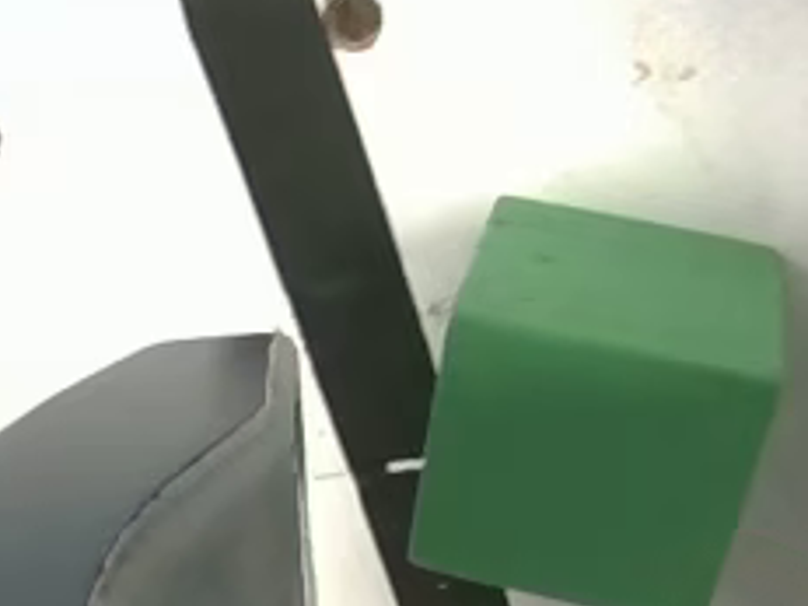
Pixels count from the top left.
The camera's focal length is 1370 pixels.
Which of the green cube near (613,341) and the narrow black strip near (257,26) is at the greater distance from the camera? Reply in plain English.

Of the pair the green cube near (613,341) and the narrow black strip near (257,26), the one farther out is the narrow black strip.

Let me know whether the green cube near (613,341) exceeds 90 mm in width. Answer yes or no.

No

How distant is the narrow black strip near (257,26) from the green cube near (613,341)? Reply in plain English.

A string stretched from the green cube near (613,341) to the narrow black strip near (257,26) would measure 0.071 m.

